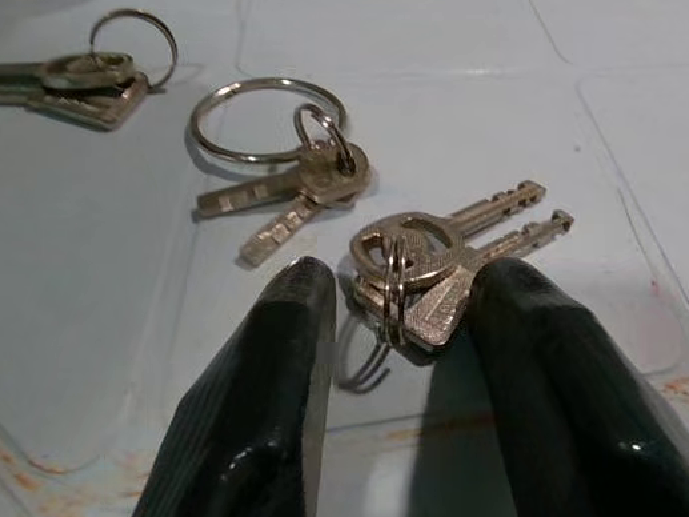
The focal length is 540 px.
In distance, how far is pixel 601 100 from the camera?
16.6 centimetres

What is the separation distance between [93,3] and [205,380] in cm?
16.2

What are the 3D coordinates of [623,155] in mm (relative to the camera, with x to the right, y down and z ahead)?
(78, -29, 147)

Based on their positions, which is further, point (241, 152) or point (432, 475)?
point (241, 152)

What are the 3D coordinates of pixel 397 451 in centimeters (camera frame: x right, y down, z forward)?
(0.9, 3.3, 9.2)

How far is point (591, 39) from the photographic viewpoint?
0.639 ft

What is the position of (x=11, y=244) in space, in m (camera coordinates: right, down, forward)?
(-0.071, -0.003, 0.117)

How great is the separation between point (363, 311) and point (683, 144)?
113 millimetres

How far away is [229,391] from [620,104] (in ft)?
0.51

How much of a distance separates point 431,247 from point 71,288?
7.5 cm

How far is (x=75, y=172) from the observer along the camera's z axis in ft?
0.43

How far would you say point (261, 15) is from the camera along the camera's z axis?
0.614ft

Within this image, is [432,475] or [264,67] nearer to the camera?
[432,475]

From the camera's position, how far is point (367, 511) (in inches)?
3.41

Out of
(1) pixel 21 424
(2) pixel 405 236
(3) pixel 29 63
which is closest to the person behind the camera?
(1) pixel 21 424

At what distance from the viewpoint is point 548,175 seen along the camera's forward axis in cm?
13.9

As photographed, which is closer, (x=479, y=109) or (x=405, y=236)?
(x=405, y=236)

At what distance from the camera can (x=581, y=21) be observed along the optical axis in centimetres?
20.4

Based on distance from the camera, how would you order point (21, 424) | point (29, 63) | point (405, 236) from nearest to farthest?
point (21, 424), point (405, 236), point (29, 63)

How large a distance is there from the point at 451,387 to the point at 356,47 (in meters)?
0.12

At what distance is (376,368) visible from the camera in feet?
0.33

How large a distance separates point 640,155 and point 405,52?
80 mm

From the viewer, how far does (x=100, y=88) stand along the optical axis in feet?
0.48
